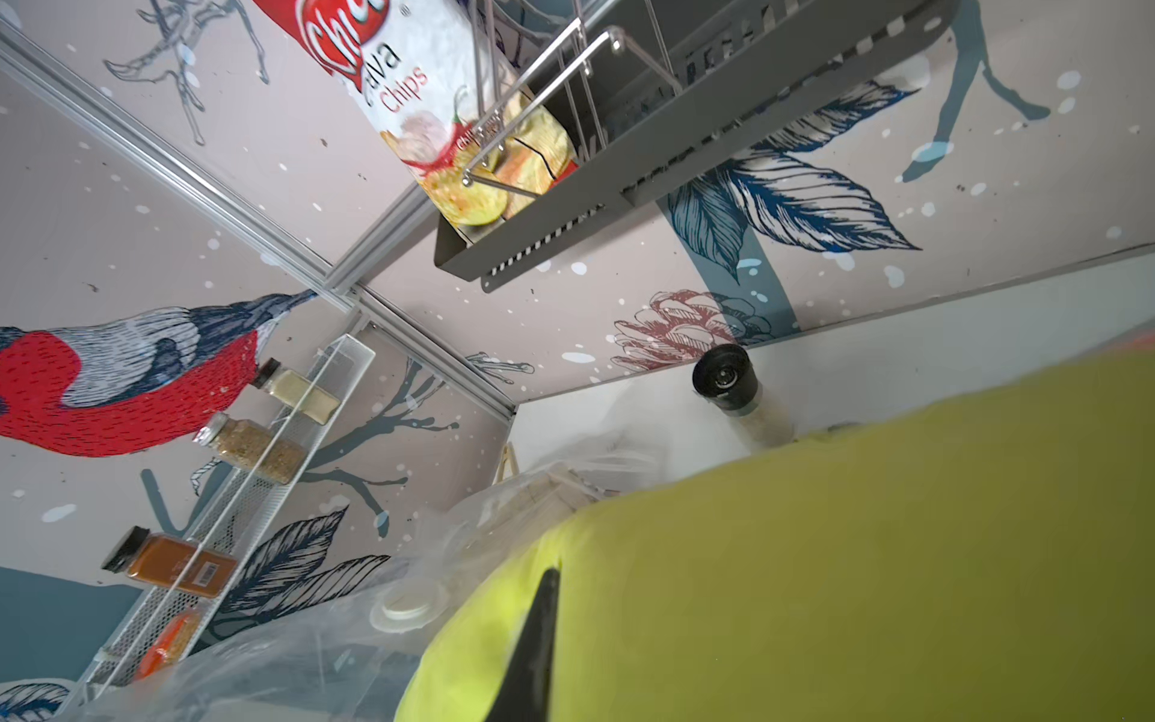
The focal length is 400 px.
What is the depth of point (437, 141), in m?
0.311
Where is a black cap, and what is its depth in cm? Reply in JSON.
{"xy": [723, 372], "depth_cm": 42.6}
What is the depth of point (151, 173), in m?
0.583
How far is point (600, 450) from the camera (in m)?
0.658
